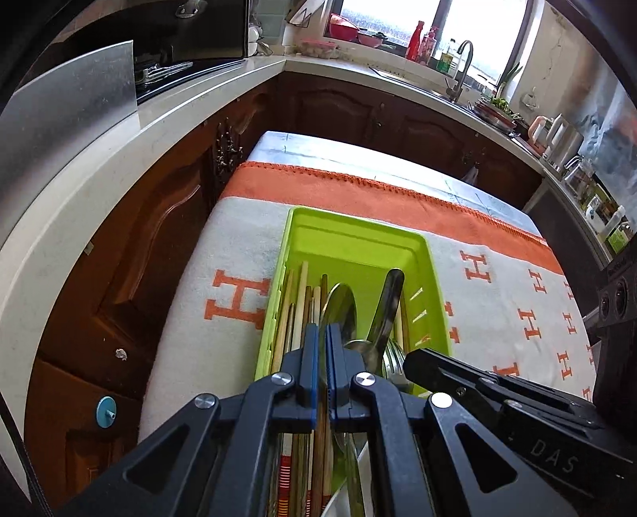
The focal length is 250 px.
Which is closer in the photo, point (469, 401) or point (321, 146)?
point (469, 401)

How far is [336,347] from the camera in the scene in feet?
0.329

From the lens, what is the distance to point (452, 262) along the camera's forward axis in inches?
9.98

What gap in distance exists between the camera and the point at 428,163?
753mm

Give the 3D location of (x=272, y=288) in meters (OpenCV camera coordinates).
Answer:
(-0.025, 0.011, 0.138)

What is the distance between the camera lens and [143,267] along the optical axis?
227 mm

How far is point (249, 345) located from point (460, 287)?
218 mm

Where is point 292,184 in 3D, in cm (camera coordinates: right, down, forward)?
(-2.8, -10.1, 27.7)

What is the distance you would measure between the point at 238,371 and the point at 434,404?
0.127 metres

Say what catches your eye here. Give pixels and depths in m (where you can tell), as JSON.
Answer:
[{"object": "white counter", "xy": [100, 191]}, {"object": "small table", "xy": [319, 155], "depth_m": 0.342}, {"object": "large steel spoon", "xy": [339, 306]}, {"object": "lime-green utensil tray", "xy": [358, 239], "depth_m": 0.203}]

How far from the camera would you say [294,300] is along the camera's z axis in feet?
0.595

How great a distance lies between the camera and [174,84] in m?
0.227

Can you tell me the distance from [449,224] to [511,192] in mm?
838

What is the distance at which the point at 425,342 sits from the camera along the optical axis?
159 mm

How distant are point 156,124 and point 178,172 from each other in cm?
10.9

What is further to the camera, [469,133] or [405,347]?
[469,133]

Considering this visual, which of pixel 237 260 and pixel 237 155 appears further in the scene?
pixel 237 155

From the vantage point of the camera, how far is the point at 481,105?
0.705 metres
